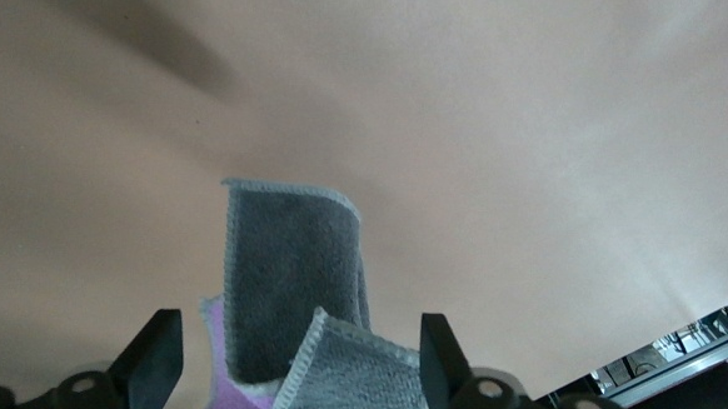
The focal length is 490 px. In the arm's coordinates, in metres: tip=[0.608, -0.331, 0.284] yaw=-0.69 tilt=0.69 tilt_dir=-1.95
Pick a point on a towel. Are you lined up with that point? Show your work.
Towel: at (293, 252)
Where the gripper would land if lowered straight down: (222, 3)
Error right in the picture: about 0.009 m
Error up in the picture: about -0.036 m
Picture right, in the arm's axes = (cos(yaw), sin(yaw)) = (cos(-0.69), sin(-0.69)) = (0.771, -0.637)
Picture up, in the arm's axes = (-sin(yaw), cos(yaw)) = (0.637, 0.771)
Move = error right * picture right + error up * picture up = 0.009 * (0.771, -0.637) + (-0.036) * (0.637, 0.771) = (-0.016, -0.033) m
Target = tip + move = (0.608, -0.331) + (-0.016, -0.033) = (0.592, -0.364) m
Length of the move = sqrt((-0.016)^2 + (-0.033)^2) = 0.037 m
Lined up (within 0.02 m)? 0.037 >= 0.02, so no
